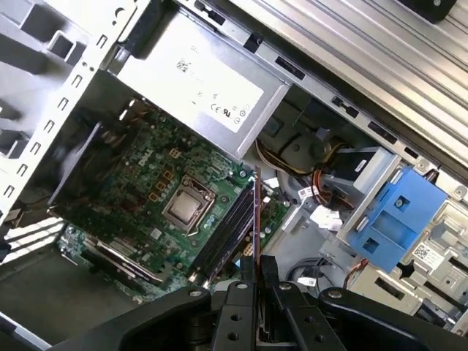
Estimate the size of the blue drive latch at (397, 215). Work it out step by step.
Real span: about 8.0 cm
Edges: (367, 258), (424, 179)
Span in pixels = sqrt((424 - 367)^2 + (258 - 179)^2) = 97 px
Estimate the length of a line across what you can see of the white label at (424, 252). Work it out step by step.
Real span: about 2.5 cm
Edges: (417, 246), (439, 264)
Span in pixels = sqrt((439 - 417)^2 + (264 - 246)^2) = 28 px
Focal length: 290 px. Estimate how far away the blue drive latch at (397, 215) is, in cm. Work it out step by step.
Distance = focal length * real span / span in pixels = 290 * 8.0 / 97 = 23.9 cm
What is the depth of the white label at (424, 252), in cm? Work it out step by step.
Distance = focal length * real span / span in pixels = 290 * 2.5 / 28 = 25.9 cm
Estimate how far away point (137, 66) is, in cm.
24.7
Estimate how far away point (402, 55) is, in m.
0.39
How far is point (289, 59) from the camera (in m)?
0.23
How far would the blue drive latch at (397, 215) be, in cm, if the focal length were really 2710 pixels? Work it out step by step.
Distance = focal length * real span / span in pixels = 2710 * 8.0 / 97 = 223.5 cm
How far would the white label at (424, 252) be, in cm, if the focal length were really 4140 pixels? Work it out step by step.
Distance = focal length * real span / span in pixels = 4140 * 2.5 / 28 = 369.6 cm
